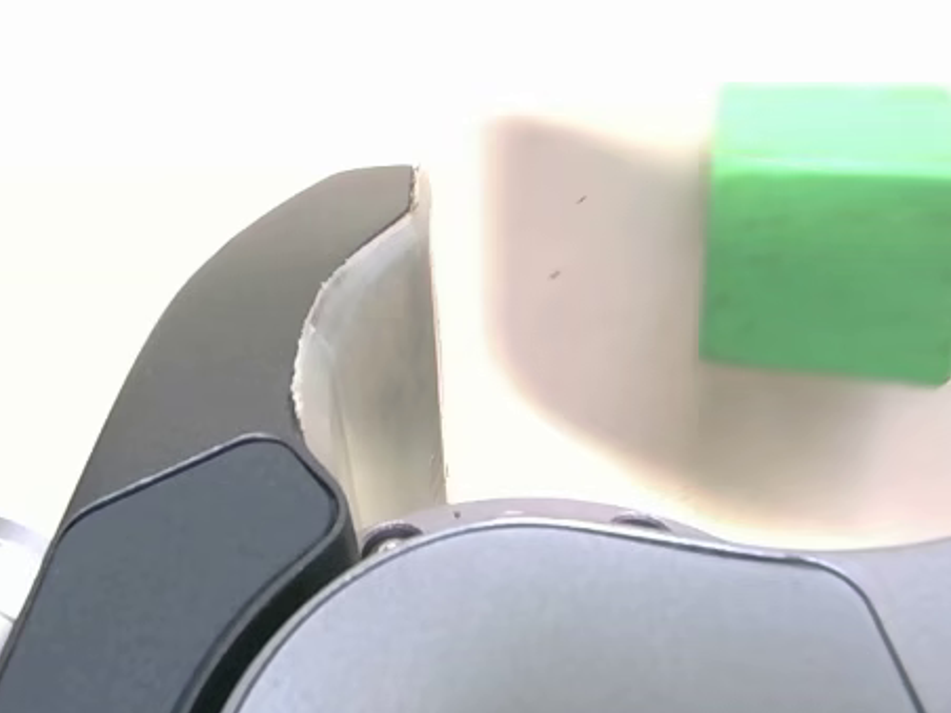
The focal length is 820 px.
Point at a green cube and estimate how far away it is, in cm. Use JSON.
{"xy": [853, 196], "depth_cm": 12.3}
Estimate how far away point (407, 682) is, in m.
0.052
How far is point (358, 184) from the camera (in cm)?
10.6
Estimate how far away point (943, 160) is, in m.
0.120
